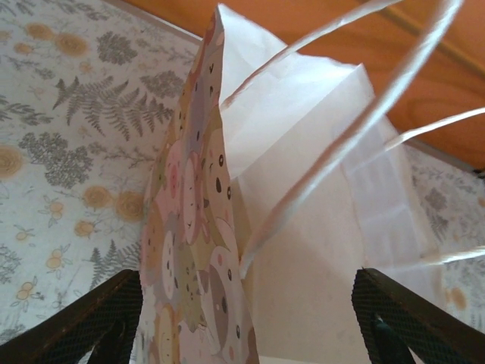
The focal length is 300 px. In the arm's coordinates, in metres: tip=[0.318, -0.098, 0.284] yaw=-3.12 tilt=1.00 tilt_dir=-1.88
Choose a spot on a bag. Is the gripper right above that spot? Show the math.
Bag: pixel (303, 227)
Going straight down, the gripper lands at: (227, 289)
Offset right in the picture ~ 0.111 m
Offset up in the picture ~ 0.065 m
Picture right, in the arm's axes = (cos(yaw), sin(yaw)) = (cos(-3.12), sin(-3.12)) = (-1.000, -0.022)
Picture up, in the arm's axes = (-sin(yaw), cos(yaw)) = (0.022, -1.000)
Move = offset right * picture right + offset up * picture up = 0.111 * (-1.000, -0.022) + 0.065 * (0.022, -1.000) = (-0.110, -0.067) m
Target = tip + move = (0.318, -0.098) + (-0.110, -0.067) = (0.208, -0.165) m
Distance to move = sqrt((-0.110)**2 + (-0.067)**2) = 0.129 m
Lined up (within 0.02 m)? 0.129 >= 0.02, so no
